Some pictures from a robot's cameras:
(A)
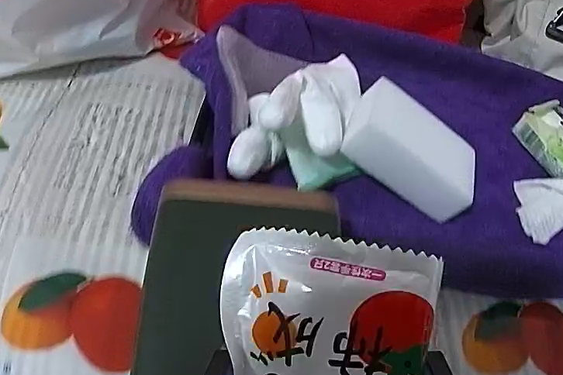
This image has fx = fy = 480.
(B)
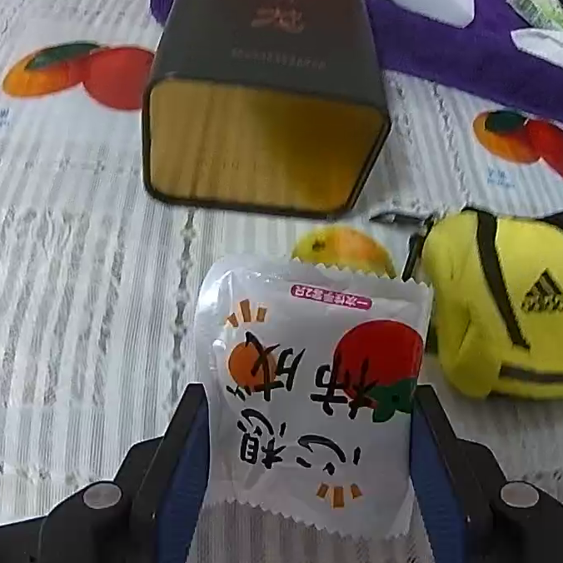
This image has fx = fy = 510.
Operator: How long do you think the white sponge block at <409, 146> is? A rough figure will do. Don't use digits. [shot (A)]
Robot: Nine centimetres
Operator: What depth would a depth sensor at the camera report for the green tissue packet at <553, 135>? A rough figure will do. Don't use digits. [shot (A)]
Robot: Thirty-four centimetres
